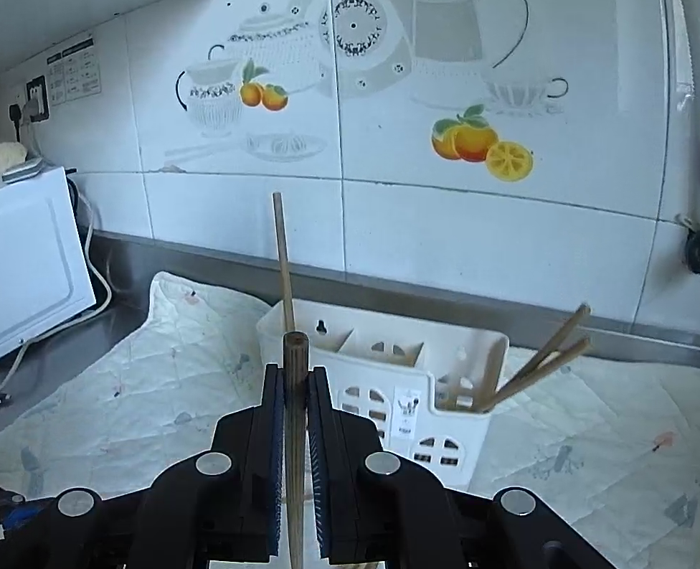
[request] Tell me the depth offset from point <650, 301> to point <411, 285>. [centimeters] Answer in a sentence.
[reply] Behind point <650, 301>, at a greater camera distance, sits point <411, 285>, by 11.0 cm.
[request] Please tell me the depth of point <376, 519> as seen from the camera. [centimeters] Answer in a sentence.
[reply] The estimated depth of point <376, 519> from the camera is 7.3 cm.
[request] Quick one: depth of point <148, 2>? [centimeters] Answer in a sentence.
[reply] The camera is separated from point <148, 2> by 45.4 cm.
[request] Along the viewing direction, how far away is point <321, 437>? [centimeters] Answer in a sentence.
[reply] The depth of point <321, 437> is 9.3 cm.
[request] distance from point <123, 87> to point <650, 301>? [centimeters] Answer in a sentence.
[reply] The distance separating point <123, 87> and point <650, 301> is roughly 72.6 cm.
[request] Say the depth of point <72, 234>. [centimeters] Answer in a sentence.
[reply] Point <72, 234> sits 58.9 cm from the camera.
